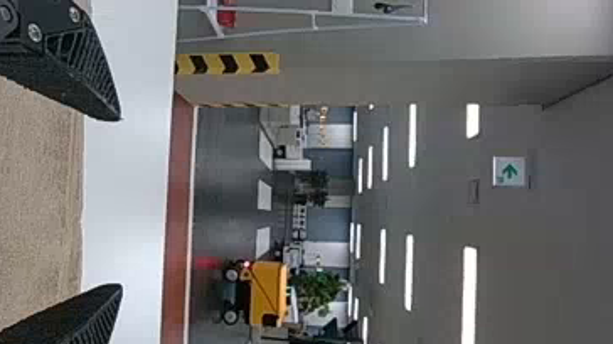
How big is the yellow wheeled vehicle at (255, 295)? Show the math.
Real span ~ 71.2 cm
Opposite edges: (254, 323), (257, 261)
Apparent span = sqrt((257 - 254)**2 + (323 - 261)**2) = 62 px
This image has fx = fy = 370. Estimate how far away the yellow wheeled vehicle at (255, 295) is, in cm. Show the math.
Depth = focal length * real span / apparent span = 370 * 71.2 / 62 = 424.9 cm
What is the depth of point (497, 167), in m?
2.80
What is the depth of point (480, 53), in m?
1.98
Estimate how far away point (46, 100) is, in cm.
31.6
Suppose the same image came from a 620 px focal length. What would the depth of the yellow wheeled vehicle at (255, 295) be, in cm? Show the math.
Depth = focal length * real span / apparent span = 620 * 71.2 / 62 = 712.0 cm
